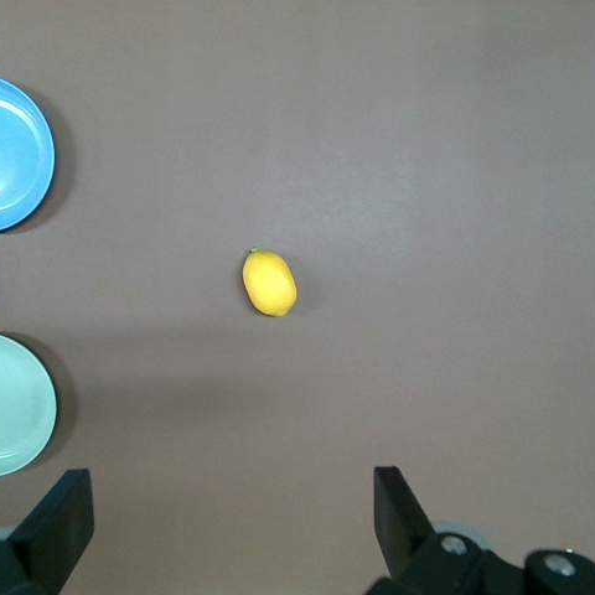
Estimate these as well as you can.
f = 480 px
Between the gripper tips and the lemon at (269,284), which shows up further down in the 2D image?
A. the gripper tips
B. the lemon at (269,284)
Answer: A
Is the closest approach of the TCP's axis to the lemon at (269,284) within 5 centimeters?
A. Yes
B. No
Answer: A
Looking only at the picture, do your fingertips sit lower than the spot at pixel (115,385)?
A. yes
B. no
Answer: A
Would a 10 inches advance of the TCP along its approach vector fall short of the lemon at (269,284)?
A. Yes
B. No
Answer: A
